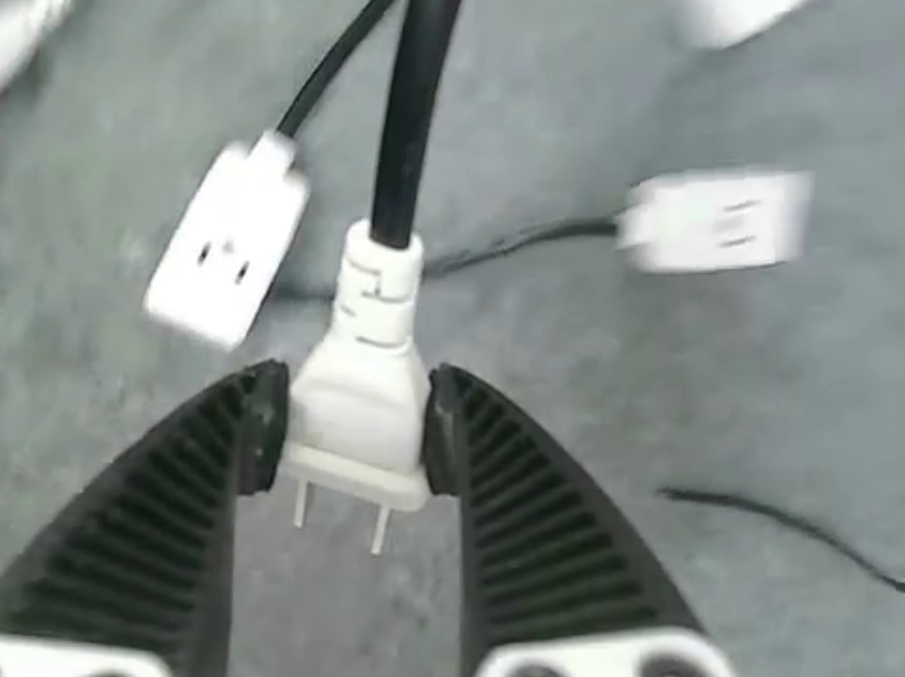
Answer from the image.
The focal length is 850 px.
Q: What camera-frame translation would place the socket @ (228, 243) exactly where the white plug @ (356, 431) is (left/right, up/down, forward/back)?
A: right by 42 mm, down by 29 mm, back by 110 mm
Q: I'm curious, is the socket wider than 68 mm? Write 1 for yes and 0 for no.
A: 0
